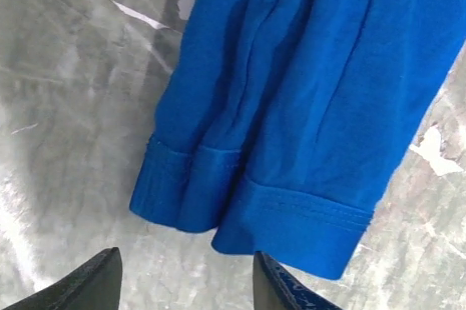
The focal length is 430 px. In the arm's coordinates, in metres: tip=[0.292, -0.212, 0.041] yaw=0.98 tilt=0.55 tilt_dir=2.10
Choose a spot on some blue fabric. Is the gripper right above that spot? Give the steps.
Blue fabric: pixel (278, 172)
Going straight down, the gripper lands at: (170, 223)
Gap right in the image ≈ 0.032 m
Gap up in the image ≈ 0.030 m
Image right, in the arm's axes = (cos(yaw), sin(yaw)) = (cos(0.98), sin(0.98)) = (0.557, 0.830)
Image up, in the arm's axes = (-sin(yaw), cos(yaw)) = (-0.830, 0.557)
Move = gap right × image right + gap up × image up = 0.032 × (0.557, 0.830) + 0.030 × (-0.830, 0.557) = (-0.007, 0.043) m
Goal = tip + move = (0.292, -0.212) + (-0.007, 0.043) = (0.285, -0.169) m
Length of the move = √((-0.007)² + 0.043²) = 0.044 m
Lined up (within 0.02 m)? 0.044 ≥ 0.02, so no
